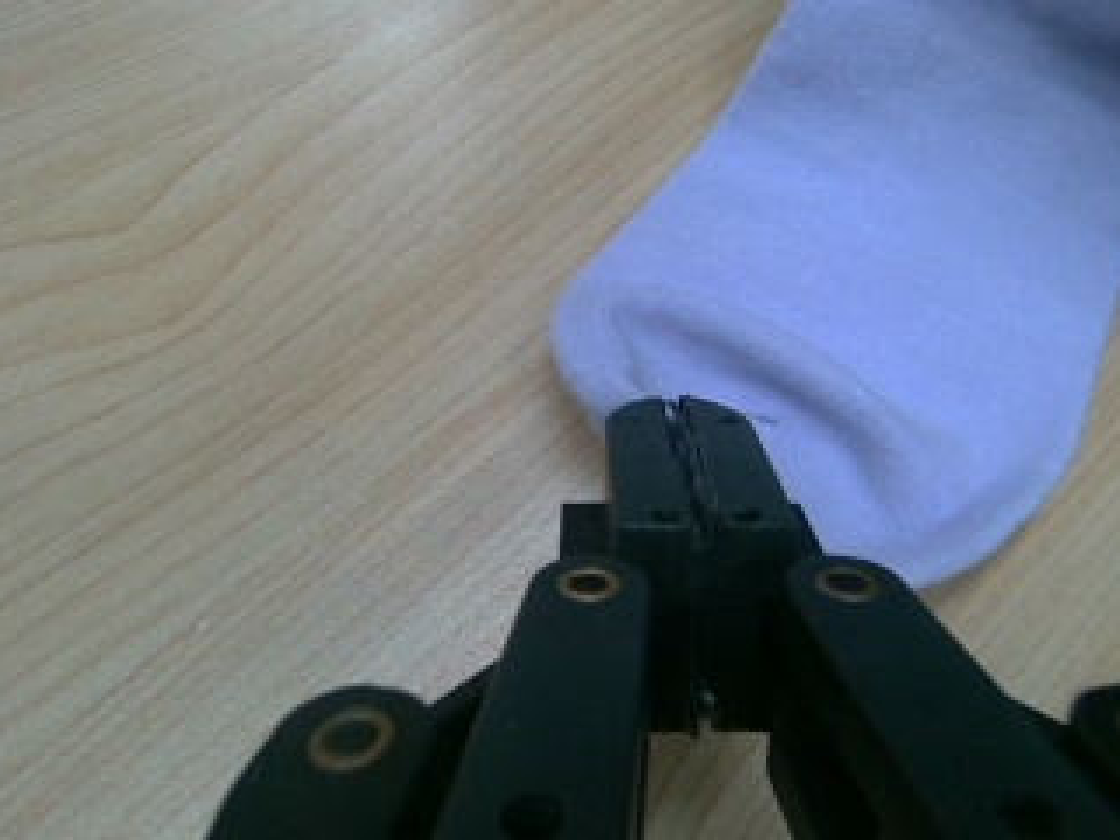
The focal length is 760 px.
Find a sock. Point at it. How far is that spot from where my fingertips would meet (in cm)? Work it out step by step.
Where the fingertips would meet: pixel (660, 463), depth ≈ 11.2 cm
Sock: pixel (855, 285), depth ≈ 11.9 cm
Ahead = object depth − fingertip depth = 11.9 − 11.2 = 0.7 cm
Right of the fingertips ≈ 3.1 cm
Down from the fingertips ≈ -2.8 cm
Distance = √(ahead² + right² + down²) = √(0.7² + 3.1² + (-2.8)²) = 4.2 cm
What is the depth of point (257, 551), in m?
0.109
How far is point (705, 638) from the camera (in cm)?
7.4
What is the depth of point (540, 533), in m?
0.112
